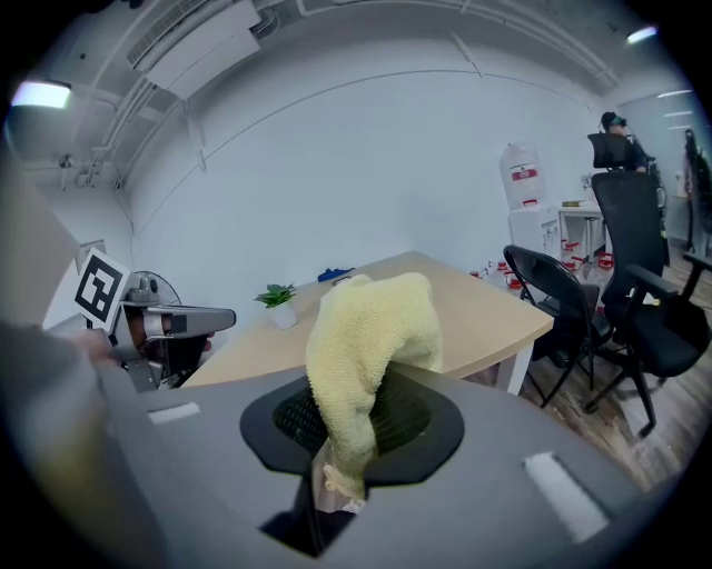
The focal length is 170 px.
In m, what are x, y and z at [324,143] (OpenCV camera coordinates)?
(-0.222, -0.936, 0.959)

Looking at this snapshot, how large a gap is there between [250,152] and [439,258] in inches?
64.56

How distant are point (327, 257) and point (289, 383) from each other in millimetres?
1139

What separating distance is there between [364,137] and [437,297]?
1.146m

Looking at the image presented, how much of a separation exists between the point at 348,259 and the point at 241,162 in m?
1.155

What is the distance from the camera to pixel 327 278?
1141 mm

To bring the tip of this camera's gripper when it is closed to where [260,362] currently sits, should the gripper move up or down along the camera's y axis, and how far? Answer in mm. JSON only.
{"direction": "down", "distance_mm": 176}

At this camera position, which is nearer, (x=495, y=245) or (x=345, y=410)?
(x=345, y=410)

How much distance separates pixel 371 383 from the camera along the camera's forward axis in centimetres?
8.1

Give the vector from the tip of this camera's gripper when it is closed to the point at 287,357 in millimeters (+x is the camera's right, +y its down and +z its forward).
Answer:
(-171, 148, 287)

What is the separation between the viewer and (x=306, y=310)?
68.6 centimetres

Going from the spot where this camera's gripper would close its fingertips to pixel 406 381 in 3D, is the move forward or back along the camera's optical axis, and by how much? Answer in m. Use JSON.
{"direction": "back", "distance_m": 0.034}

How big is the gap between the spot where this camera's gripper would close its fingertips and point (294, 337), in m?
0.447

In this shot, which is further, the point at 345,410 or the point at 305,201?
the point at 305,201

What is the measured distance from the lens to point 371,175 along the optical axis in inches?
39.70

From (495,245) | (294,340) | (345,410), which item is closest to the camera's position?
(345,410)

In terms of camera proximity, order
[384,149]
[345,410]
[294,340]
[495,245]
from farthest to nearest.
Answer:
[495,245]
[384,149]
[294,340]
[345,410]

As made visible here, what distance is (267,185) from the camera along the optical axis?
1.049 meters

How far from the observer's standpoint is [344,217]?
1.095 meters

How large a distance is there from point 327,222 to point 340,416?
115.3cm

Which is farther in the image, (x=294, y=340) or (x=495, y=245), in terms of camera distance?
(x=495, y=245)

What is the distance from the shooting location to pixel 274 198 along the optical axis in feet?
3.529

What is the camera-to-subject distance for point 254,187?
1.055 meters

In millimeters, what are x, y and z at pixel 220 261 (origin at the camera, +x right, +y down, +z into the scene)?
(-1179, -157, 1223)

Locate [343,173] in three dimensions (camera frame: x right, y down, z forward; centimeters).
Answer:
(-9.0, -71.1, 101.5)

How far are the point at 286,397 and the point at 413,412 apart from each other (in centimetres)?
5.6

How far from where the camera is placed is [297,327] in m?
0.549
